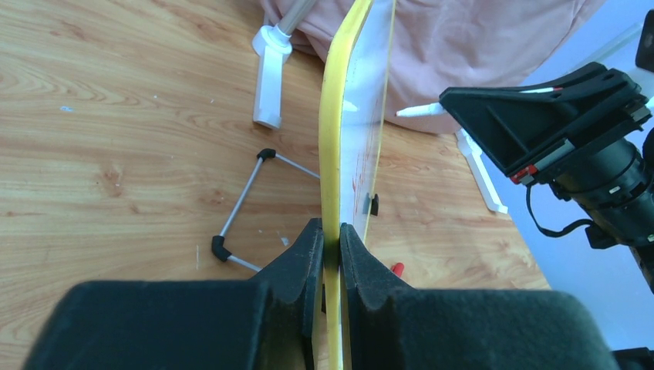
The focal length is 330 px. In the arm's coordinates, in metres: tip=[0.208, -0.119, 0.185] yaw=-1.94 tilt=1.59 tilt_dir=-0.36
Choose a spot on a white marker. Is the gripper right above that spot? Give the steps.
White marker: at (432, 109)
Spot straight below the gripper: (205, 334)
Offset right in the image ≈ 0.090 m
Offset up in the image ≈ 0.150 m
Image right, in the arm's axes = (cos(yaw), sin(yaw)) = (cos(-1.94), sin(-1.94)) = (-0.361, -0.933)
Image up, in the arm's axes = (-sin(yaw), cos(yaw)) = (0.933, -0.361)
Move = offset right × image right + offset up × image up = 0.090 × (-0.361, -0.933) + 0.150 × (0.933, -0.361) = (0.107, -0.138) m
New position = tip + move = (0.208, -0.119) + (0.107, -0.138) = (0.315, -0.257) m
Length of the move = √(0.107² + (-0.138)²) = 0.175 m
Lined up (within 0.02 m)? 0.175 ≥ 0.02, so no
